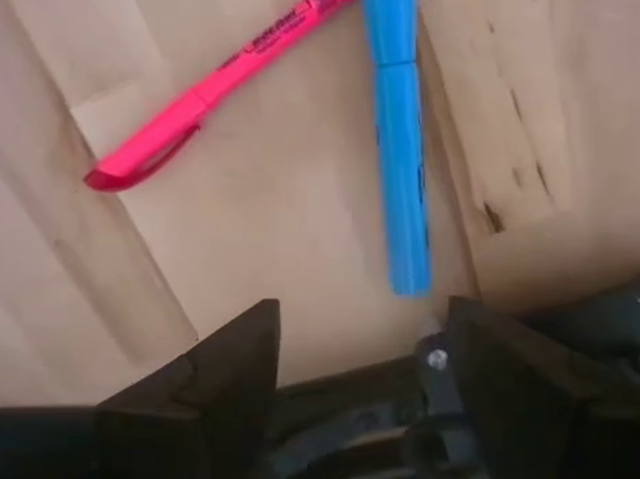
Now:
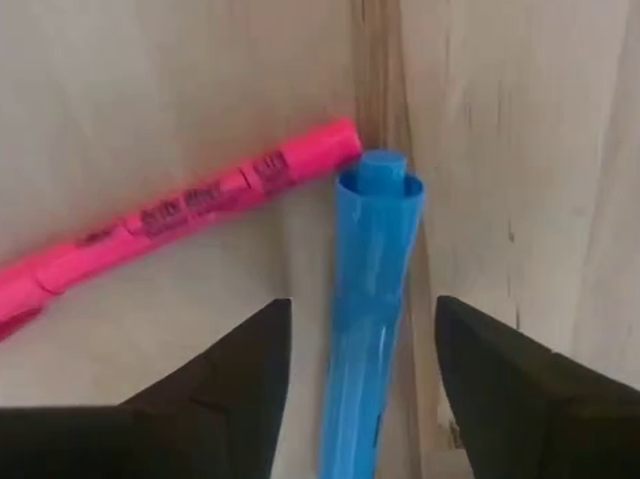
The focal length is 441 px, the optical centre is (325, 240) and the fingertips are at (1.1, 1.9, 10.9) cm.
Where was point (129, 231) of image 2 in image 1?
[247, 51]
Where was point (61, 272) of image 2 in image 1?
[212, 88]
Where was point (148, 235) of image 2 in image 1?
[258, 52]
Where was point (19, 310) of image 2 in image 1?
[191, 117]
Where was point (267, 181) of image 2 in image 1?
[319, 0]
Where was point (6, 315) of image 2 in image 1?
[184, 122]
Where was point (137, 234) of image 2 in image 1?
[252, 52]
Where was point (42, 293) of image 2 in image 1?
[203, 104]
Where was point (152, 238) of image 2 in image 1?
[261, 53]
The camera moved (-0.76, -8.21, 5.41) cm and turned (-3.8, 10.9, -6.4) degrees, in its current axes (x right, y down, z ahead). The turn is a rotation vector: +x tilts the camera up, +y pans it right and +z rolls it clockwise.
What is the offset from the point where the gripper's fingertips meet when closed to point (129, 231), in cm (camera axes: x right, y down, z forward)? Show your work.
Match in image 1: (247, 51)
Lens distortion: small
Corrected for the turn = (247, 51) rotated by (3.8, -10.9, 6.4) degrees = (178, -9)
Shift in y = -9 - 231 = -240 px
Pixels from centre = -9 - 240 = -249 px
Depth = (focal length * move down - pixels from centre * move ahead) / shift = (441 * (-8.21) - (-249) * 5.41) / (-240) = (-3620.61 - (-1347.09)) / (-240) = -2273.52 / (-240) = 9.5 cm
Right of the camera = (x - centre x) * depth / focal length = (129 - 325) * 9.5 / 441 = -4.2 cm
Down from the camera = (y - centre y) * depth / focal length = (231 - 240) * 9.5 / 441 = -0.2 cm
Offset = (right, down, depth) - fingertips = (-4.2, -0.2, 9.5) - (1.1, 1.9, 10.9) = (-5.3, -2.1, -1.4) cm
Between the fingers? no
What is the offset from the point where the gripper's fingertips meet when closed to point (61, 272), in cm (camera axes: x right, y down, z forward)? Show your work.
Match in image 1: (212, 88)
Lens distortion: small
Corrected for the turn = (212, 88) rotated by (3.8, -10.9, 6.4) degrees = (134, 25)
Shift in y = 25 - 272 = -247 px
Pixels from centre = 25 - 240 = -215 px
Depth = (focal length * move down - pixels from centre * move ahead) / shift = (441 * (-8.21) - (-215) * 5.41) / (-247) = (-3620.61 - (-1163.15)) / (-247) = -2457.46 / (-247) = 9.9 cm
Right of the camera = (x - centre x) * depth / focal length = (61 - 325) * 9.9 / 441 = -5.9 cm
Down from the camera = (y - centre y) * depth / focal length = (272 - 240) * 9.9 / 441 = 0.7 cm
Offset = (right, down, depth) - fingertips = (-5.9, 0.7, 9.9) - (1.1, 1.9, 10.9) = (-7.0, -1.2, -1.0) cm
Between the fingers? no
